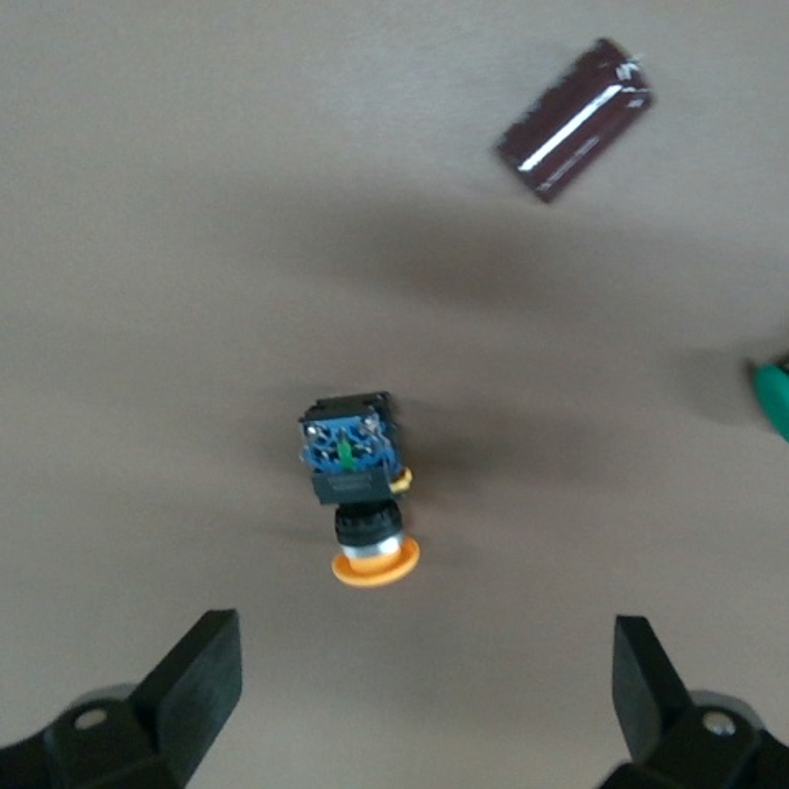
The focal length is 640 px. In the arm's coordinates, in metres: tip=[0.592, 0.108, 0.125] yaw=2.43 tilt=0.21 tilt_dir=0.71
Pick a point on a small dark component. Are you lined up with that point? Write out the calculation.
Small dark component: pixel (599, 97)
Where the gripper would land: (456, 439)
Offset right in the image ≈ 0.052 m
Offset up in the image ≈ 0.136 m
Image right, in the arm's axes = (cos(yaw), sin(yaw)) = (cos(2.43), sin(2.43)) = (-0.757, 0.653)
Image up, in the arm's axes = (-sin(yaw), cos(yaw)) = (-0.653, -0.757)
Move = offset right * image right + offset up * image up = 0.052 * (-0.757, 0.653) + 0.136 * (-0.653, -0.757) = (-0.128, -0.069) m
New position = tip + move = (0.592, 0.108) + (-0.128, -0.069) = (0.464, 0.039) m
Distance to move = sqrt((-0.128)^2 + (-0.069)^2) = 0.145 m
Lined up (within 0.02 m)? 0.145 >= 0.02, so no
